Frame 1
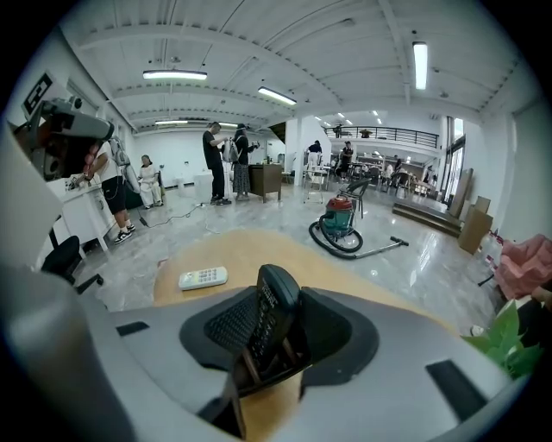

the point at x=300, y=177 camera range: 4.8 meters
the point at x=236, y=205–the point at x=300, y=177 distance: 3.2 meters
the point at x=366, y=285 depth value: 0.3 meters
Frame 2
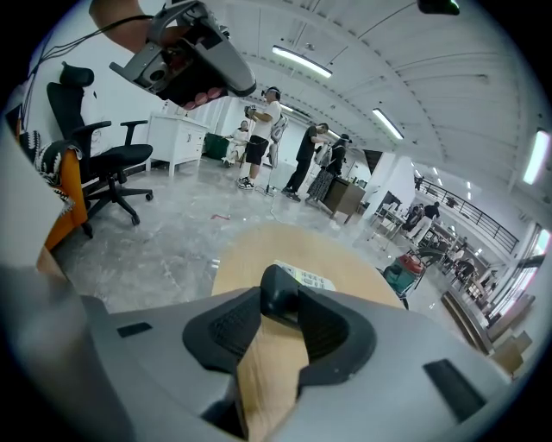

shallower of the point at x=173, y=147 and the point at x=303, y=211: the point at x=173, y=147
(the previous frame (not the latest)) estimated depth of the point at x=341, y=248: 1.2 meters
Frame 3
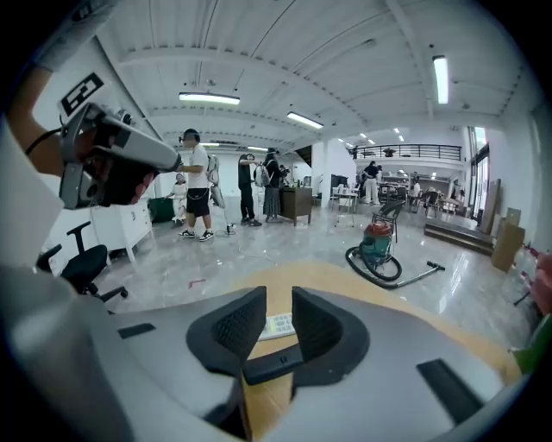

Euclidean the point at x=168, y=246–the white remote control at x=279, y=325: 2.1 meters
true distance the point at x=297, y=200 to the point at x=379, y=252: 1.6 meters
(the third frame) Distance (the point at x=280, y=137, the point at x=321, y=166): 2.0 meters
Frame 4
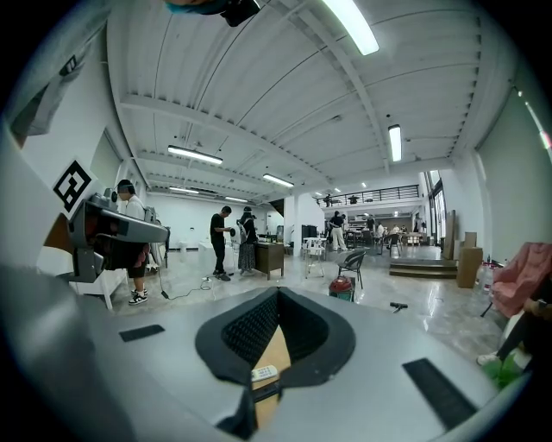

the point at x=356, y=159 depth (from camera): 2.8 meters
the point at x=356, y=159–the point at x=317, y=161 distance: 1.0 meters
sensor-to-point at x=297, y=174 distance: 4.0 meters
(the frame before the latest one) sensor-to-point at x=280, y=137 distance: 4.8 meters
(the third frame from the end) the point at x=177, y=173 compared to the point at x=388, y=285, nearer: the point at x=388, y=285
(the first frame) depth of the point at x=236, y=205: 2.4 meters
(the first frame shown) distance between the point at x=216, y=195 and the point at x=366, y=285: 2.9 meters
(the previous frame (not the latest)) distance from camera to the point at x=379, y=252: 1.2 meters
